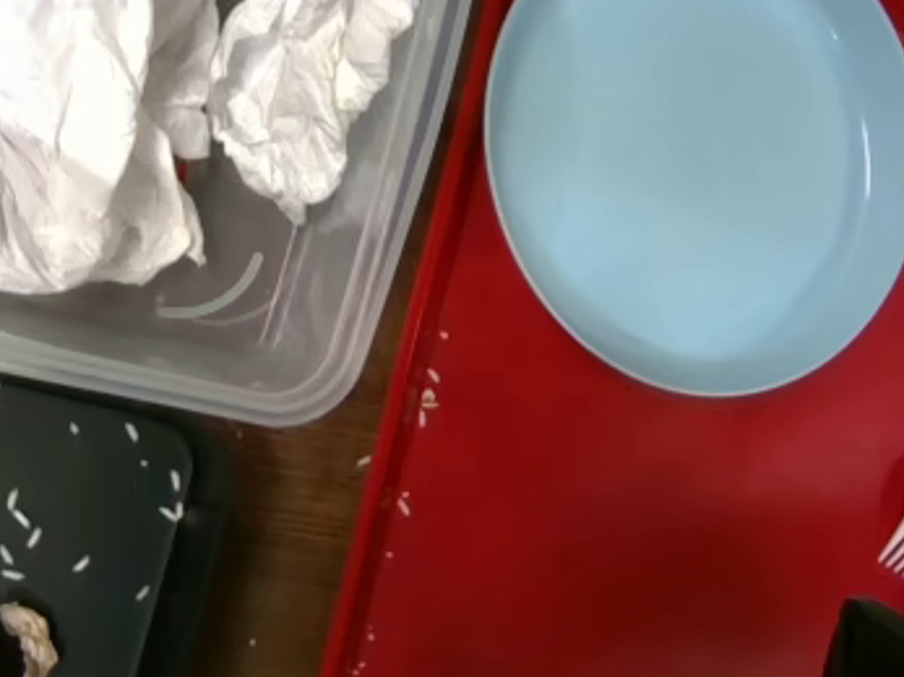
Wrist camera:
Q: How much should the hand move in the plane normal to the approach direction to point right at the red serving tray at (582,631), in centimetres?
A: 6.0cm right, 16.5cm down
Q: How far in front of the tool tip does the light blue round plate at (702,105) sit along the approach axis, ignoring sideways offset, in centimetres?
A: 26.4cm
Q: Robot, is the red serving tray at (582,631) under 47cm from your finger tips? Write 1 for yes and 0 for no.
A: 1
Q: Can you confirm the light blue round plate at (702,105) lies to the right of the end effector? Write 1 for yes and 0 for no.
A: 1
